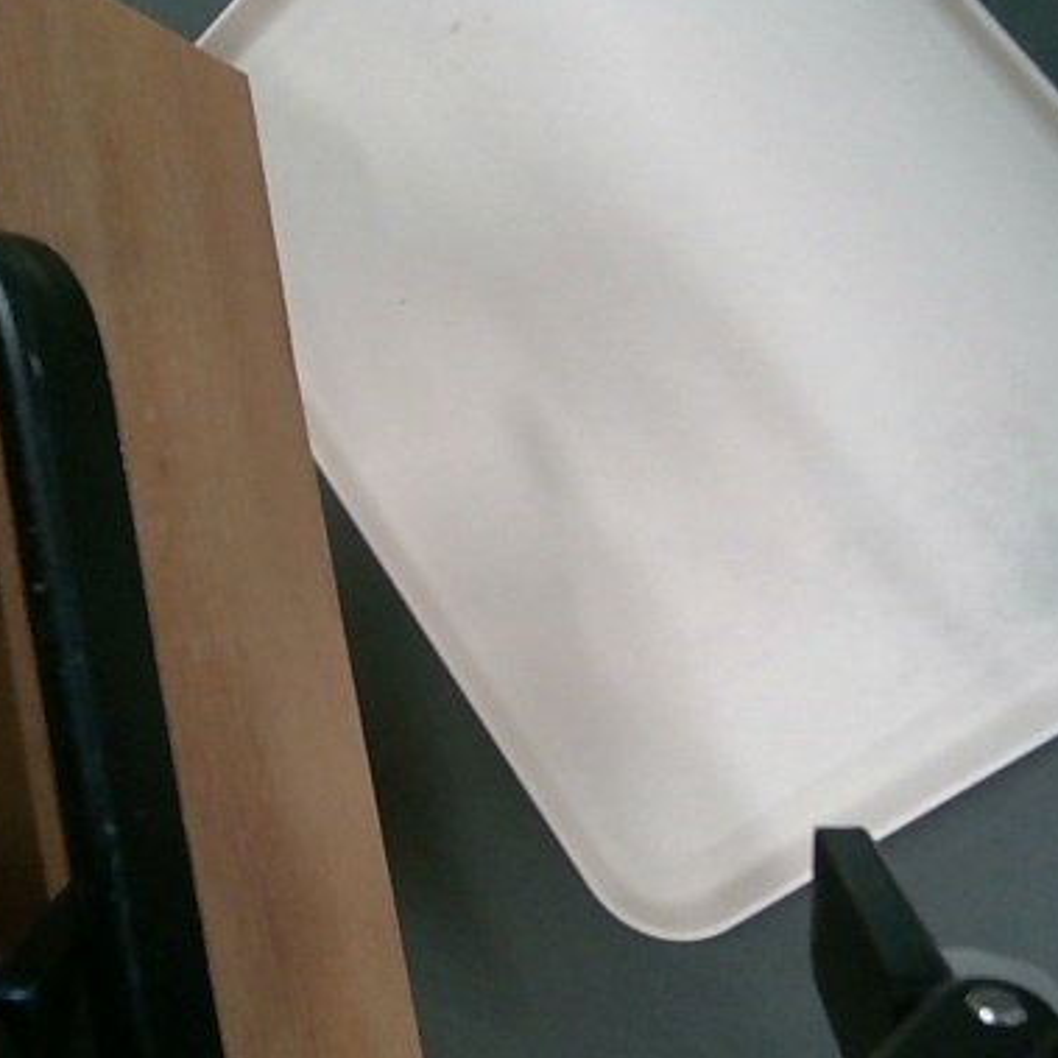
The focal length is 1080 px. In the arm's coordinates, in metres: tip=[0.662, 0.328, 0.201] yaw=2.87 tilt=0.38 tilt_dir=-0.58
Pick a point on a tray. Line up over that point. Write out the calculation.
Tray: pixel (796, 428)
Spot straight below the gripper: (759, 624)
Gap right in the picture ≈ 0.014 m
Gap up in the picture ≈ 0.065 m
Picture right, in the arm's axes = (cos(yaw), sin(yaw)) = (cos(2.87), sin(2.87)) = (-0.963, 0.268)
Picture up, in the arm's axes = (-sin(yaw), cos(yaw)) = (-0.268, -0.963)
Move = gap right * picture right + gap up * picture up = 0.014 * (-0.963, 0.268) + 0.065 * (-0.268, -0.963) = (-0.031, -0.059) m
Goal = tip + move = (0.662, 0.328) + (-0.031, -0.059) = (0.631, 0.269) m
Length of the move = sqrt((-0.031)^2 + (-0.059)^2) = 0.067 m
Lined up before the move (within 0.02 m)? 0.067 >= 0.02, so no
